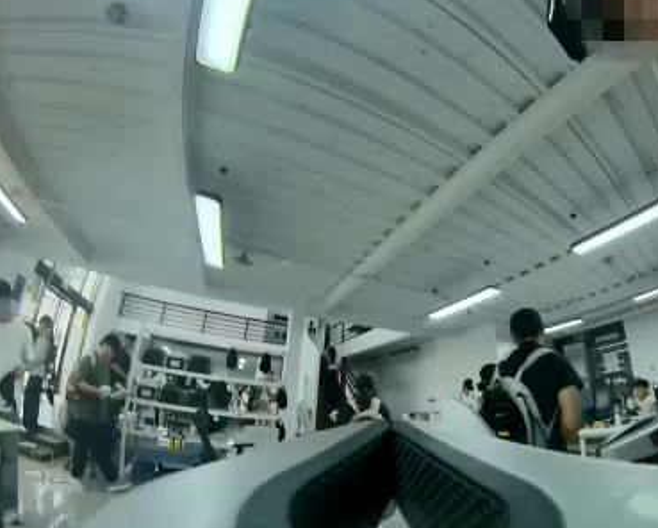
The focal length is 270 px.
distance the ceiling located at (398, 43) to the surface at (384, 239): 1.84m
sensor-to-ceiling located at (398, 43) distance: 1.18m
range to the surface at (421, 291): 3.82m
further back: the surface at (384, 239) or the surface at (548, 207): The surface at (384, 239)
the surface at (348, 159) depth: 1.95m
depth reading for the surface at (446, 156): 1.77m
